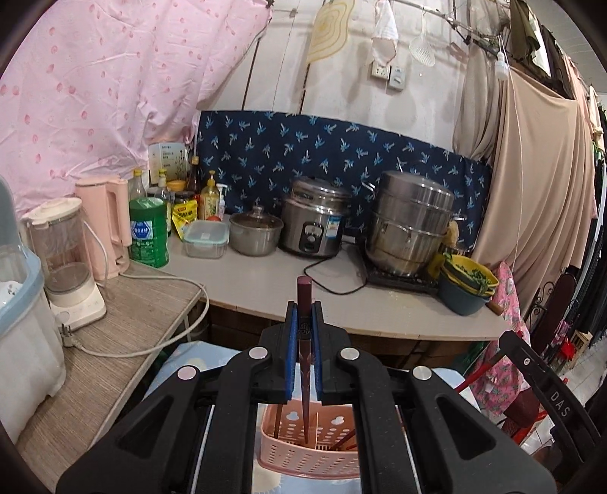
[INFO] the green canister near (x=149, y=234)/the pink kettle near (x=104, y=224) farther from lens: The green canister.
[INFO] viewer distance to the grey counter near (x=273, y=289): 62.4 cm.
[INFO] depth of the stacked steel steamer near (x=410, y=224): 65.1 cm.
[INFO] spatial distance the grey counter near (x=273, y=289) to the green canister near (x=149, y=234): 37.4 cm.
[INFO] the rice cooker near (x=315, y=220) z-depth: 76.3 cm.
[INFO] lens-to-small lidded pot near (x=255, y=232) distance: 73.6 cm.
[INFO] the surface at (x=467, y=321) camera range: 61.1 cm.
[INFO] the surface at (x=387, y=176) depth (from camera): 69.4 cm.
